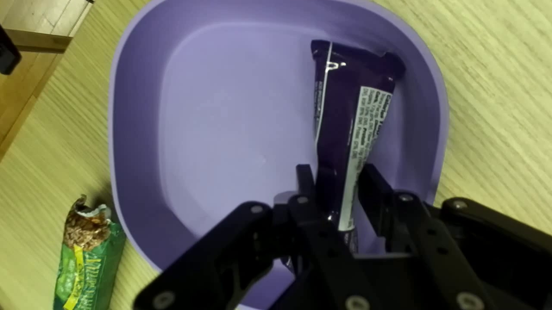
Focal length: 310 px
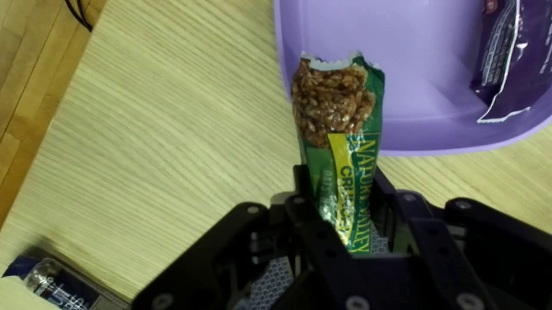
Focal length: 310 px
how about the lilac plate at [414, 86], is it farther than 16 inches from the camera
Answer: No.
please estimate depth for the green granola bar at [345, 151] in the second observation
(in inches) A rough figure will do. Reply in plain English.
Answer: I'd estimate 5 inches.
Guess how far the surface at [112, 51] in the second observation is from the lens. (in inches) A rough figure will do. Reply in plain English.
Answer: About 8 inches.
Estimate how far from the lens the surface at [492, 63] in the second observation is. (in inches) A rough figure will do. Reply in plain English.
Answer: I'd estimate 7 inches.
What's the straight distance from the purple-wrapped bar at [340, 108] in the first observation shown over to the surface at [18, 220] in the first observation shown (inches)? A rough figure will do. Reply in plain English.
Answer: Best guess: 12 inches.
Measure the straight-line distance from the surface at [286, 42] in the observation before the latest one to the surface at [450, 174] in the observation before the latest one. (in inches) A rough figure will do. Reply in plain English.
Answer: Just about 5 inches.
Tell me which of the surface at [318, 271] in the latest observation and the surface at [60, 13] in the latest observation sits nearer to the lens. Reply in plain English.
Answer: That's the surface at [318, 271] in the latest observation.
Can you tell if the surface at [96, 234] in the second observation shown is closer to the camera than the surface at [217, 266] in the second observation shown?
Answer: No.
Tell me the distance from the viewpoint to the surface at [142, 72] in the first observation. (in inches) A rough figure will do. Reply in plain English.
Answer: Estimated at 8 inches.
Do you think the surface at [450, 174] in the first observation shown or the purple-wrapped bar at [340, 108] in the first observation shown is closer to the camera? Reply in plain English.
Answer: Should be the purple-wrapped bar at [340, 108] in the first observation shown.
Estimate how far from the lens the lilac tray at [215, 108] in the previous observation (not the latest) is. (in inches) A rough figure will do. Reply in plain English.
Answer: Somewhere near 8 inches.
